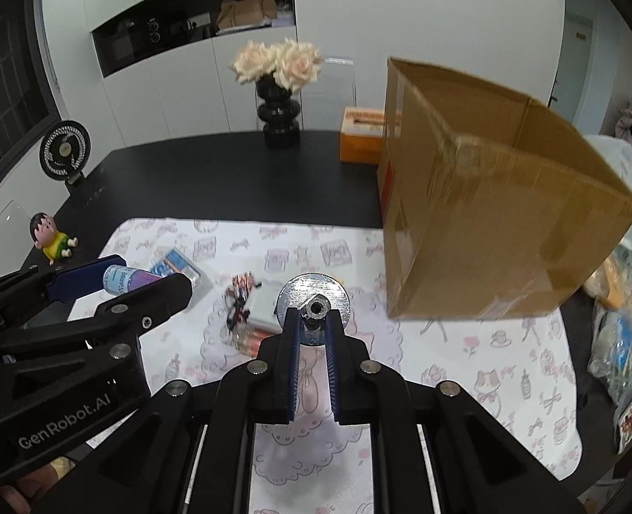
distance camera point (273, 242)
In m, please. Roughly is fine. 0.37
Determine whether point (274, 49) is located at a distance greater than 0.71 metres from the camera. no
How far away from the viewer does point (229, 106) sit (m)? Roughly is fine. 1.09
